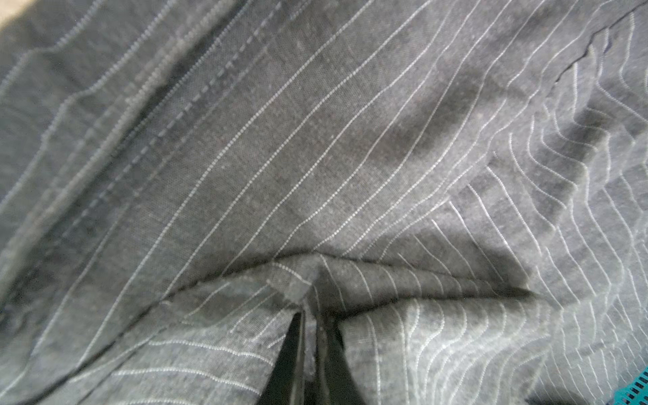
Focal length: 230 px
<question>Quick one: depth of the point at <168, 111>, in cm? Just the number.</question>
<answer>7.8</answer>
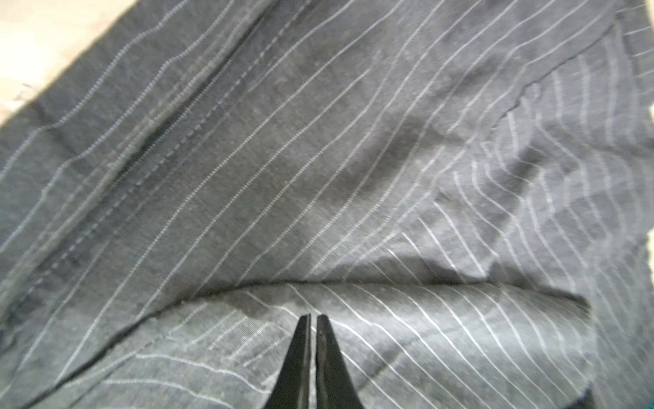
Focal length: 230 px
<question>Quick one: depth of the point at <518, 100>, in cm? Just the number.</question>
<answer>13.5</answer>
